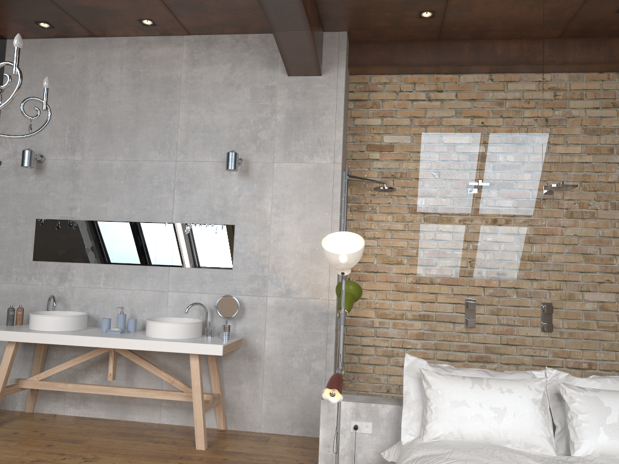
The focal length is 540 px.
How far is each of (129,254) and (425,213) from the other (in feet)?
8.42

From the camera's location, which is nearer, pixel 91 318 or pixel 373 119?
pixel 373 119

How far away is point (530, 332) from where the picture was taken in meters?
3.54

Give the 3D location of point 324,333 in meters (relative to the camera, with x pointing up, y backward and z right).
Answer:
(-0.82, -4.36, 0.12)

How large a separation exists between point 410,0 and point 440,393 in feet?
8.82

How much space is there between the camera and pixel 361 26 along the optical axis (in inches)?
152

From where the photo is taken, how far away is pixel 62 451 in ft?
12.3

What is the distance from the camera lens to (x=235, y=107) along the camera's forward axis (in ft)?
15.2

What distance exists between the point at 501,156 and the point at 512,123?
0.79ft

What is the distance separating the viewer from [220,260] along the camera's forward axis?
4.53m

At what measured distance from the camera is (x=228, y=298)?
439cm

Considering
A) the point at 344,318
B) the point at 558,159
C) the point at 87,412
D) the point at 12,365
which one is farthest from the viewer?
the point at 87,412

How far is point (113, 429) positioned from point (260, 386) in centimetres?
121

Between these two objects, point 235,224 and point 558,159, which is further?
point 235,224

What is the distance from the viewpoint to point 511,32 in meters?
3.71

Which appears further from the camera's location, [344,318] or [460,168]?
[460,168]

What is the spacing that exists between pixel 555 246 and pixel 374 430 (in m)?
1.70

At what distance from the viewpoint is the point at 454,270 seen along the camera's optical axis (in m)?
3.64

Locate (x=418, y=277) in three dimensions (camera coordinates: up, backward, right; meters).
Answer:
(-0.31, -3.67, 0.74)

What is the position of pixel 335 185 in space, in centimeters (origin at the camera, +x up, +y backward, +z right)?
(33, -380, 18)

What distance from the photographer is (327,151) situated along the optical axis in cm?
448

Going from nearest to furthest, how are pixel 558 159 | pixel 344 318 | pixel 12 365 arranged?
1. pixel 344 318
2. pixel 558 159
3. pixel 12 365

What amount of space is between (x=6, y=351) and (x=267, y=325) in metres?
2.06
